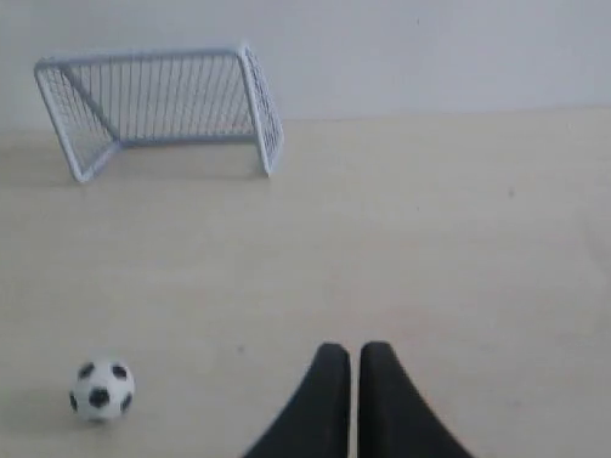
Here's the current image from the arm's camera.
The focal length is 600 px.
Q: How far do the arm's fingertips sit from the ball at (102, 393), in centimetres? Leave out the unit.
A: 27.1
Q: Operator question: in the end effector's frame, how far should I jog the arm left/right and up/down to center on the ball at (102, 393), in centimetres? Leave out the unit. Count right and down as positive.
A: -14.2, 13.6
